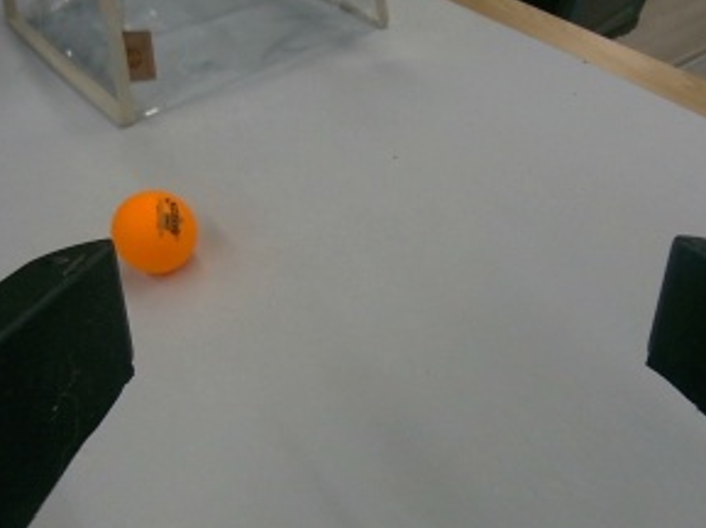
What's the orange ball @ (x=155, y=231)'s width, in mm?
About 38 millimeters, judging by the image.
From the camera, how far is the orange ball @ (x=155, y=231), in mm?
Estimated at 244 millimeters.
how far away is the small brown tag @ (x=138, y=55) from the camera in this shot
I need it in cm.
33.5 centimeters, roughly.
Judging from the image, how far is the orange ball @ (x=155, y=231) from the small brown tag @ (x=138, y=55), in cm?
Straight line: 15.6 centimeters.
